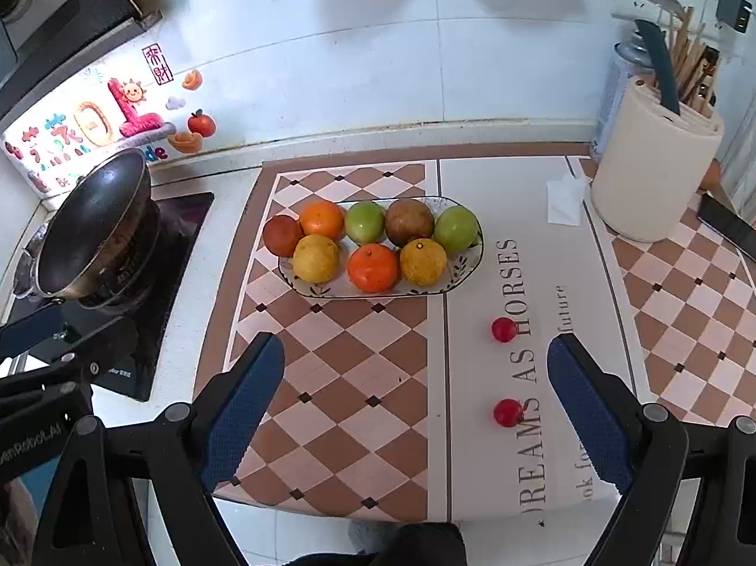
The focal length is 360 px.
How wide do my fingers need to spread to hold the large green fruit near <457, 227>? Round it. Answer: About 2 in
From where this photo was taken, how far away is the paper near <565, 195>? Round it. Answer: About 20 in
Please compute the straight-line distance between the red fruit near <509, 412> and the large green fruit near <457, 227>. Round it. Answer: About 9 in
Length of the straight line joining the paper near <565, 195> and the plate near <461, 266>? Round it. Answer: About 8 in
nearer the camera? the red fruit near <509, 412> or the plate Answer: The red fruit
